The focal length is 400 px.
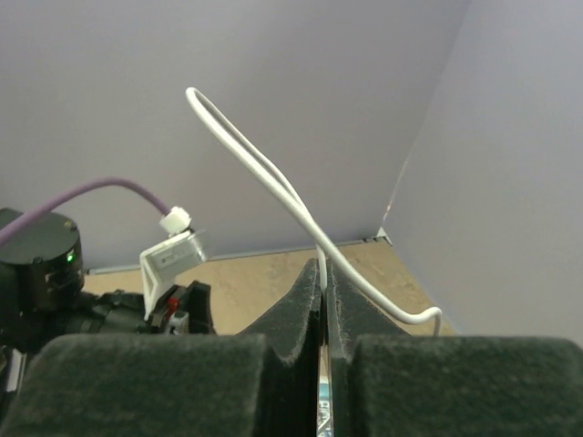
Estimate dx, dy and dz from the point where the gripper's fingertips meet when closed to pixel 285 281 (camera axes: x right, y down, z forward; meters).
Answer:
(-0.023, 0.111, 0.657)

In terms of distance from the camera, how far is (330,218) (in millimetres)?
934

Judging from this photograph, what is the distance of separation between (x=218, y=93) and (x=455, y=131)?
44.9 centimetres

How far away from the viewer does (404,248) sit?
3.041 ft

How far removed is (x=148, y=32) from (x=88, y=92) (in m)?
0.126

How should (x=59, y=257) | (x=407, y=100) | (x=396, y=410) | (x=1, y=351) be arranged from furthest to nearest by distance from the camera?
(x=407, y=100), (x=1, y=351), (x=59, y=257), (x=396, y=410)

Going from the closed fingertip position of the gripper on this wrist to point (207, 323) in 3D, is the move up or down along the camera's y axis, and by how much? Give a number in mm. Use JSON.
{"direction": "down", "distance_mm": 80}

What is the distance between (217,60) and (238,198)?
0.888 feet

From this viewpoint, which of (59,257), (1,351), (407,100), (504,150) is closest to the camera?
(59,257)

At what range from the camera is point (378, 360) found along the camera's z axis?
0.105 feet

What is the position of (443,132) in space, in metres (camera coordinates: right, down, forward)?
(0.308, -0.175, 0.780)

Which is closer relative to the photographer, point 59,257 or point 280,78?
point 59,257

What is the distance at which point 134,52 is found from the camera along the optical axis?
59.6 cm

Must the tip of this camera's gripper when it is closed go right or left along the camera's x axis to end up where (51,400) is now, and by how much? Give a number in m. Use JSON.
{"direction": "left", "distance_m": 0.031}

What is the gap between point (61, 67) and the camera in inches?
22.82

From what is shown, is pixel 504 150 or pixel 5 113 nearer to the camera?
pixel 5 113

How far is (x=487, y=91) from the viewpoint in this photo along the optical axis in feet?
2.196

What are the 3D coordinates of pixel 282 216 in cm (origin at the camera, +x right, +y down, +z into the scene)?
(-1.7, -0.5, 88.0)

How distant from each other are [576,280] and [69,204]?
2.687 feet

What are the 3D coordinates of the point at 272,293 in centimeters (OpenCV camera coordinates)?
(-3.5, 14.6, 77.4)

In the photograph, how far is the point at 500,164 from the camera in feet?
2.151

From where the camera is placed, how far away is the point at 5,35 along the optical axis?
0.539m

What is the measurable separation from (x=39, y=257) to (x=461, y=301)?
70.9 centimetres

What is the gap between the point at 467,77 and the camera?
71.3cm

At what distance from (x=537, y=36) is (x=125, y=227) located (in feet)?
2.534

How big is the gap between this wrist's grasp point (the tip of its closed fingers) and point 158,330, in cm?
21.1
